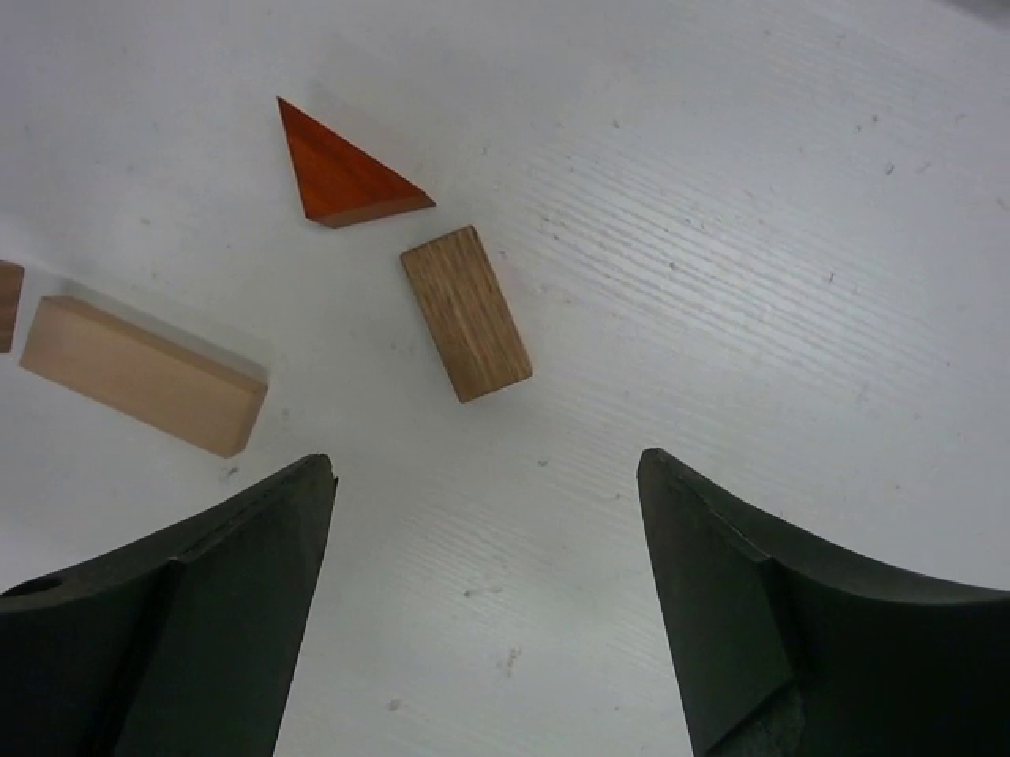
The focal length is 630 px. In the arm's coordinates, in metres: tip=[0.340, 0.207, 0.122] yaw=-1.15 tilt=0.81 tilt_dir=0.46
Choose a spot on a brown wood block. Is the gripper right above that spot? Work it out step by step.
Brown wood block: at (11, 275)
Going straight down, the gripper lands at: (507, 415)
Gap right in the picture ≈ -0.191 m
Gap up in the picture ≈ 0.058 m
Picture right, in the arm's axes = (cos(yaw), sin(yaw)) = (cos(-1.15), sin(-1.15)) = (0.408, -0.913)
Picture up, in the arm's axes = (-sin(yaw), cos(yaw)) = (0.913, 0.408)
Move = gap right × picture right + gap up × picture up = -0.191 × (0.408, -0.913) + 0.058 × (0.913, 0.408) = (-0.025, 0.198) m
New position = tip + move = (0.340, 0.207) + (-0.025, 0.198) = (0.315, 0.405) m
Distance to move = √((-0.025)² + 0.198²) = 0.200 m
Lined up (within 0.02 m)? 0.200 ≥ 0.02, so no
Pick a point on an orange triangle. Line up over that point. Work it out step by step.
Orange triangle: at (344, 188)
Going straight down, the gripper lands at: (507, 415)
Gap right in the picture ≈ -0.051 m
Gap up in the picture ≈ 0.081 m
Picture right, in the arm's axes = (cos(yaw), sin(yaw)) = (cos(-1.15), sin(-1.15)) = (0.408, -0.913)
Picture up, in the arm's axes = (-sin(yaw), cos(yaw)) = (0.913, 0.408)
Move = gap right × picture right + gap up × picture up = -0.051 × (0.408, -0.913) + 0.081 × (0.913, 0.408) = (0.053, 0.080) m
New position = tip + move = (0.340, 0.207) + (0.053, 0.080) = (0.393, 0.287) m
Distance to move = √(0.053² + 0.080²) = 0.096 m
Lined up before the move (within 0.02 m)? 0.096 ≥ 0.02, so no
